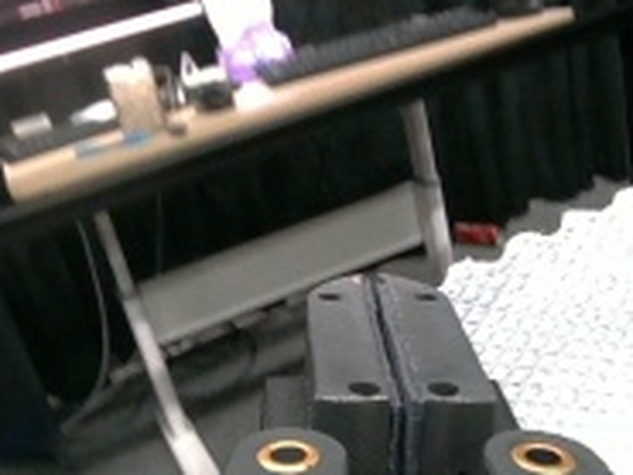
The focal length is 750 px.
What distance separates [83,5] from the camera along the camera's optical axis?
1.40m

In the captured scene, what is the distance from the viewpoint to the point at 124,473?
1600mm

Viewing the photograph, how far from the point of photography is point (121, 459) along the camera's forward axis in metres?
1.65

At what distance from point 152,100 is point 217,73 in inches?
14.75

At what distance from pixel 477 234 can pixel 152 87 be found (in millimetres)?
1393

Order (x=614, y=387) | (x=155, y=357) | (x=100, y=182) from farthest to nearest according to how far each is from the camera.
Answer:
(x=155, y=357) → (x=100, y=182) → (x=614, y=387)

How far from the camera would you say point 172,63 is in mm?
1630

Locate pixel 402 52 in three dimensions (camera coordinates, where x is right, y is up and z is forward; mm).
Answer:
(148, 320, 1332)

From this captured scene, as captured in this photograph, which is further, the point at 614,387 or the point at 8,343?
the point at 8,343

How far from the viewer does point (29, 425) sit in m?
1.42

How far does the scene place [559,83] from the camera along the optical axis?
2.40m

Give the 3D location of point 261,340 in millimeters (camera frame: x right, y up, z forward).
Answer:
(-153, -285, 2036)

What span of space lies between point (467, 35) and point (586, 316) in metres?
1.24

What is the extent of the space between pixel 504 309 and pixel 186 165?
0.82 m

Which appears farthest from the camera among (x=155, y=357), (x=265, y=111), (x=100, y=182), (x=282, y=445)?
(x=155, y=357)

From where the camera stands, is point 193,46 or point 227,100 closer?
point 227,100

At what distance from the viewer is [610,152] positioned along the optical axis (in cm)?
251.7

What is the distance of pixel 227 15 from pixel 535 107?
4.186 ft

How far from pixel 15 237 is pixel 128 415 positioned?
3.410 ft

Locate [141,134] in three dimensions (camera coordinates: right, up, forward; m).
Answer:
(-0.265, 0.154, 1.133)

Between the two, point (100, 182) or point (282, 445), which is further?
point (100, 182)

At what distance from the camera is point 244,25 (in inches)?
56.81

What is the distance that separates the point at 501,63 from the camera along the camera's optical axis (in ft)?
3.75
